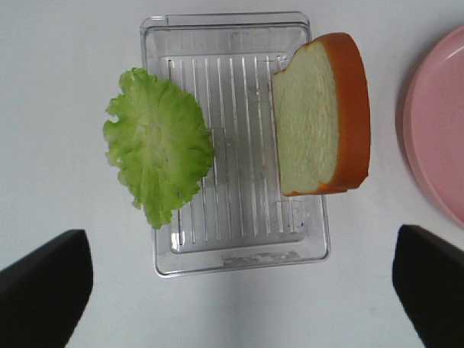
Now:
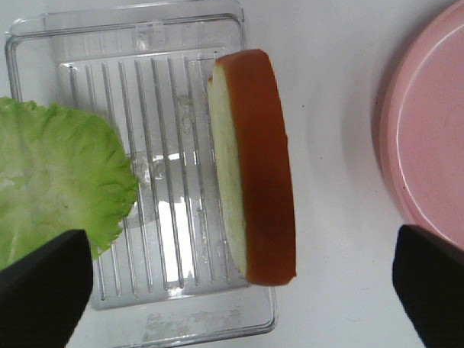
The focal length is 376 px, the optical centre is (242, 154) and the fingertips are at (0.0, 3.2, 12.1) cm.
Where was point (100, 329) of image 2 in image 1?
[183, 262]
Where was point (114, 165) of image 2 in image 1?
[199, 134]
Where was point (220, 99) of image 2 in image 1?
[313, 64]
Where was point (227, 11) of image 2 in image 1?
[300, 20]
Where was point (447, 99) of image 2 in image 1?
[453, 101]
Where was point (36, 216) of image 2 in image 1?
[153, 158]
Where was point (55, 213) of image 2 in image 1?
[161, 161]
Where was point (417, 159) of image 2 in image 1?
[430, 146]
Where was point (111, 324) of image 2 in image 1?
[192, 259]
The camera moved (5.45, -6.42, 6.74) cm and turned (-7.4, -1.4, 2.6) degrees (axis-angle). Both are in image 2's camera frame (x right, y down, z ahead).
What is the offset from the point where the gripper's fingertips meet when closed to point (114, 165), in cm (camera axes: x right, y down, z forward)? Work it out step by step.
Match in image 1: (199, 134)
Lens distortion: small
Without the rotation = (199, 134) rotated by (7.4, 1.4, -2.6) degrees = (206, 87)
Parallax in x = 206 − 114 = 92 px
Pixels from centre = 206 − 242 = -36 px
Depth = (focal length × move right − pixels from centre × move ahead) / parallax = (376 × 5.45 − (-36) × 6.74) / 92 = (2049.2 − (-242.64)) / 92 = 2291.84 / 92 = 24.9 cm
Right of the camera = (x − centre x) × depth / focal length = (114 − 242) × 24.9 / 376 = -8.5 cm
Down from the camera = (y − centre y) × depth / focal length = (165 − 154) × 24.9 / 376 = 0.7 cm
Offset = (right, down, depth) − fingertips = (-8.5, 0.7, 24.9) − (0.0, 3.2, 12.1) = (-8.5, -2.5, 12.8) cm
Would the fingertips close on that exact spot? no
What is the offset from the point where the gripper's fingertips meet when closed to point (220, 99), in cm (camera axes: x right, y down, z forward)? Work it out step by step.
Match in image 1: (313, 64)
Lens distortion: small
Without the rotation = (313, 64) rotated by (7.4, 1.4, -2.6) degrees = (320, 7)
Parallax in x = 320 − 220 = 100 px
Pixels from centre = 320 − 242 = 78 px
Depth = (focal length × move right − pixels from centre × move ahead) / parallax = (376 × 5.45 − 78 × 6.74) / 100 = (2049.2 − 525.72) / 100 = 1523.48 / 100 = 15.2 cm
Right of the camera = (x − centre x) × depth / focal length = (220 − 242) × 15.2 / 376 = -0.9 cm
Down from the camera = (y − centre y) × depth / focal length = (99 − 154) × 15.2 / 376 = -2.2 cm
Offset = (right, down, depth) − fingertips = (-0.9, -2.2, 15.2) − (0.0, 3.2, 12.1) = (-0.9, -5.4, 3.1) cm
Would the fingertips close on that exact spot? no
